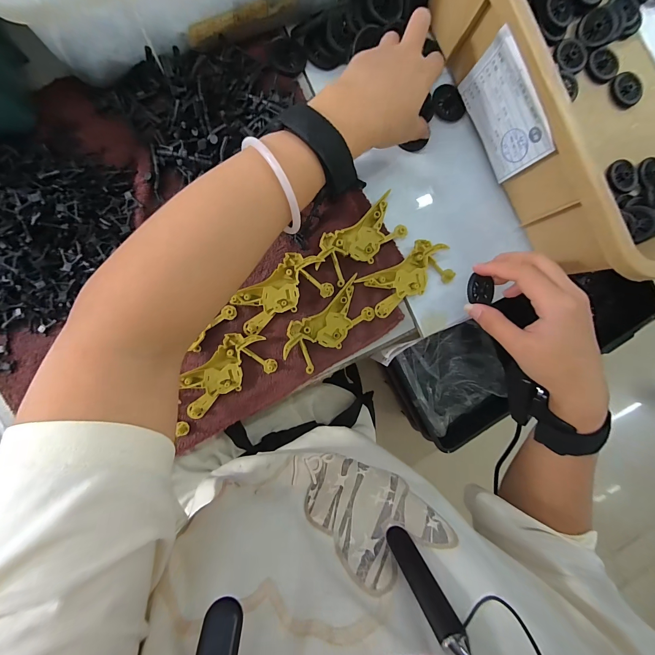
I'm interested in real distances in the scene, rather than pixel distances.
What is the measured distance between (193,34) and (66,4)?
0.10 meters

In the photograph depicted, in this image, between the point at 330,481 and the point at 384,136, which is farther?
the point at 330,481

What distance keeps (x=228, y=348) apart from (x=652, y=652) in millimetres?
346

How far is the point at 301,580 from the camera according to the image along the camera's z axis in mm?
191

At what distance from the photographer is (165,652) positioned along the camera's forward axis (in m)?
0.15

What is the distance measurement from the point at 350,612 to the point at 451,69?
18.83 inches

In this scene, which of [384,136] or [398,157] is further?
[398,157]

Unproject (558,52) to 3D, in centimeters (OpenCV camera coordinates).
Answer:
(25.9, -30.8, 34.5)

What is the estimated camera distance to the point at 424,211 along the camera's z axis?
1.115ft

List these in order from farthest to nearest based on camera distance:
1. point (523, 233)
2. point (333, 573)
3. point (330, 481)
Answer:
1. point (523, 233)
2. point (330, 481)
3. point (333, 573)

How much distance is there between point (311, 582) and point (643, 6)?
0.67m

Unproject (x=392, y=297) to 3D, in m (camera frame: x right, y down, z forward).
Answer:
(0.067, -0.031, 0.321)

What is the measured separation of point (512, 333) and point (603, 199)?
12.4cm

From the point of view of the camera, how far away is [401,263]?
322 millimetres

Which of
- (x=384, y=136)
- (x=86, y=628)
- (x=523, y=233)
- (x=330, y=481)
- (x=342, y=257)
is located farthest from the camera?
(x=523, y=233)

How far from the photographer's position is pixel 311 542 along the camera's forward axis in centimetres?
22.1

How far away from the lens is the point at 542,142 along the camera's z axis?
0.886ft

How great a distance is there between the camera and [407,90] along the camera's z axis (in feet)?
0.78

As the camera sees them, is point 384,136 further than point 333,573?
Yes

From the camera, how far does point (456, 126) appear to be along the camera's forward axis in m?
0.34

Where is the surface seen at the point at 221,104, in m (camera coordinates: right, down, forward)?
(-0.100, -0.211, 0.291)

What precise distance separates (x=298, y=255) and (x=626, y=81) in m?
0.43

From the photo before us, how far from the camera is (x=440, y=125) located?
13.16 inches
